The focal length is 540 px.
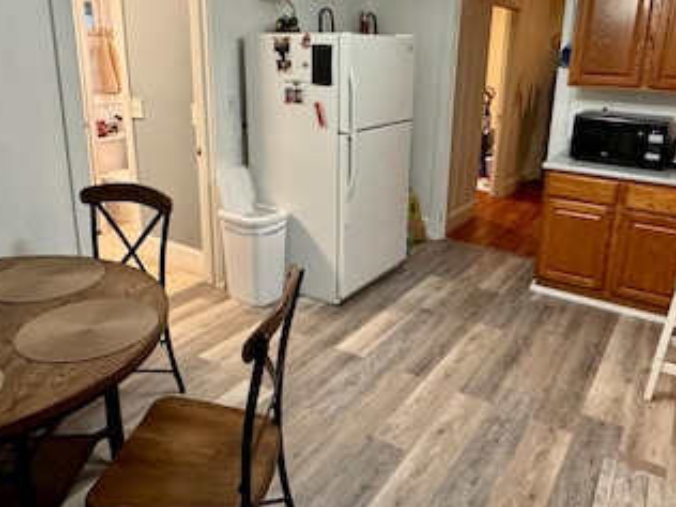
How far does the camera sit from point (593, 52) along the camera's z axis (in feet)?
10.5

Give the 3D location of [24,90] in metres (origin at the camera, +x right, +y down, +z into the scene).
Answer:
(-1.39, -0.74, 2.42)

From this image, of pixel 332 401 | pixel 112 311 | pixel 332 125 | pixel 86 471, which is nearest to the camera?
pixel 112 311

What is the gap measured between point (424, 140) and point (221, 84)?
184 centimetres

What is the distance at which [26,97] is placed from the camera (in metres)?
2.43

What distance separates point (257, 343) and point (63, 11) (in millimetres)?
2064

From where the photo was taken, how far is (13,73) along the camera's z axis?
7.76ft

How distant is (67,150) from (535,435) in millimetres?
2516

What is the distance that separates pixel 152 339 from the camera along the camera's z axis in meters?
1.60

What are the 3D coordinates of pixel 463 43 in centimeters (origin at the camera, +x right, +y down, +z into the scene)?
(101, -170, 416)

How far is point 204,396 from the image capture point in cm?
261

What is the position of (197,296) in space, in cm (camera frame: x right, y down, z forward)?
(-90, 25, 361)

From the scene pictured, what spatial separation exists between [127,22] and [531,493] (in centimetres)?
365

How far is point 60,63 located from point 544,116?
5459mm

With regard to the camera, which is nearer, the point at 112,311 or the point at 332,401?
the point at 112,311

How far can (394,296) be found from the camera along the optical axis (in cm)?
365

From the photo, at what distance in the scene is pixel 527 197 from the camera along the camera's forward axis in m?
5.84

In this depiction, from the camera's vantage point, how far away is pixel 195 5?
311cm

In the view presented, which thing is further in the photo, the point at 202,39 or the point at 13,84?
the point at 202,39

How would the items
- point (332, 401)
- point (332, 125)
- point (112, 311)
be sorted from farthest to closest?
point (332, 125) > point (332, 401) > point (112, 311)

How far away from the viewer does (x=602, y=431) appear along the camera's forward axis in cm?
239

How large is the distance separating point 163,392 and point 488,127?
14.8 feet

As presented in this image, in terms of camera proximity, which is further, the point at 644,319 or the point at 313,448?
the point at 644,319
